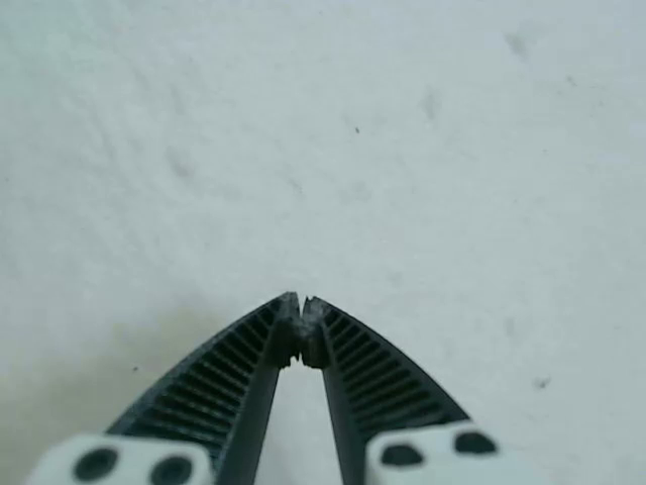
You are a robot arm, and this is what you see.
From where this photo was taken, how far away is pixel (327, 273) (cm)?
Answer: ~21.9 cm
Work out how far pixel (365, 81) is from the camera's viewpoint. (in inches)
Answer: ~9.7 in
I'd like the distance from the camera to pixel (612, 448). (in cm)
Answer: ~22.9 cm
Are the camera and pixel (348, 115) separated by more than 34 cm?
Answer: no
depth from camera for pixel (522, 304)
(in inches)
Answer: ~9.3 in
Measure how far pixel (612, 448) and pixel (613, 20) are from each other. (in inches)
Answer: ~10.0 in
